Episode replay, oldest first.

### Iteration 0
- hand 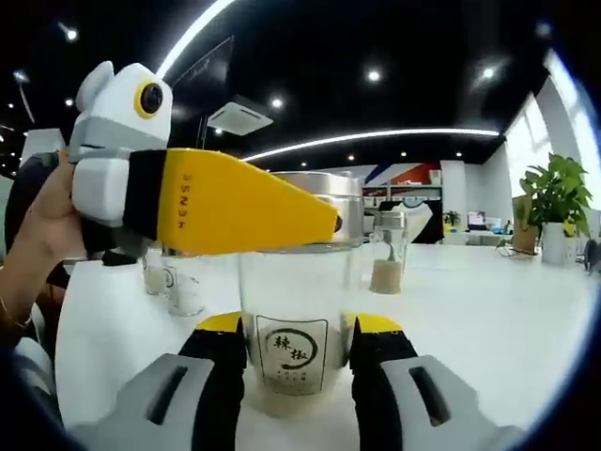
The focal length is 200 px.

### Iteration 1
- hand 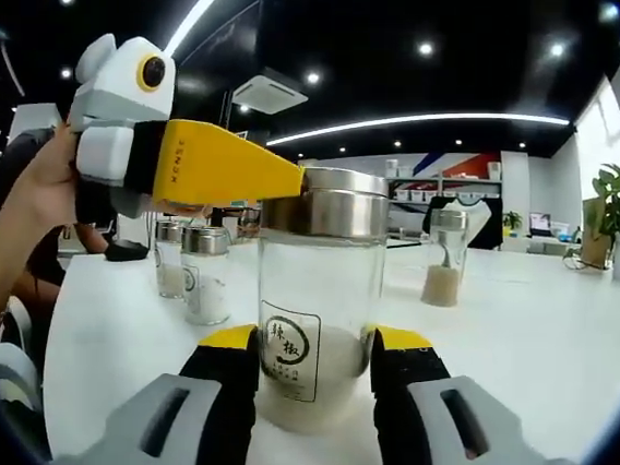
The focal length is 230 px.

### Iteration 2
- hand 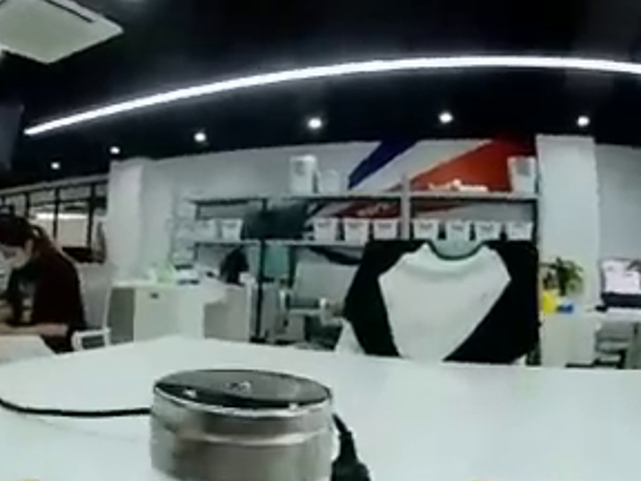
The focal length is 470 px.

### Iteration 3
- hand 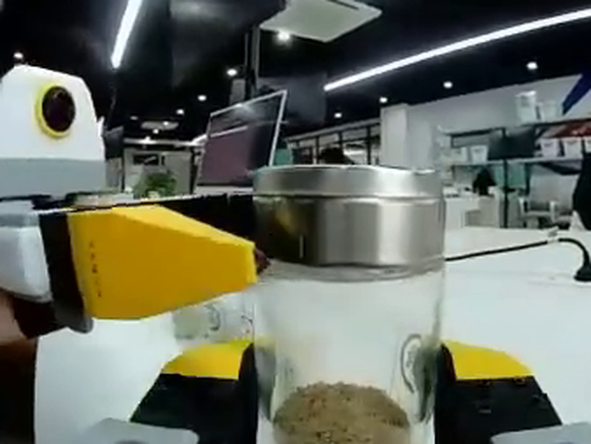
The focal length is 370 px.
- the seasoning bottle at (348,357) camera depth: 0.08 metres
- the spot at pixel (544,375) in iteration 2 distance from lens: 0.74 metres
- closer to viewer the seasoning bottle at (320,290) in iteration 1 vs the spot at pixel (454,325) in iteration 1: the seasoning bottle at (320,290) in iteration 1
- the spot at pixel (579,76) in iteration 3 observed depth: 3.89 metres
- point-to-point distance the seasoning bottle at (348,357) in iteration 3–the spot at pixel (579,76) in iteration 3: 5.97 metres
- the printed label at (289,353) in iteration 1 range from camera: 0.08 metres
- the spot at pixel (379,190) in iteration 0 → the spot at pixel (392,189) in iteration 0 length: 0.35 metres
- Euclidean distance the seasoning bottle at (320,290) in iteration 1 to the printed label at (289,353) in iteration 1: 0.03 metres
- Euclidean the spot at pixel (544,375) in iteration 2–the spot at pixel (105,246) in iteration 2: 5.56 metres
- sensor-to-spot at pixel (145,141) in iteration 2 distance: 5.78 metres
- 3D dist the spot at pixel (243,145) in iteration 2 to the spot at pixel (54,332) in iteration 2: 4.53 metres
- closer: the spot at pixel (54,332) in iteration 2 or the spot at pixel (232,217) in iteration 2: the spot at pixel (54,332) in iteration 2
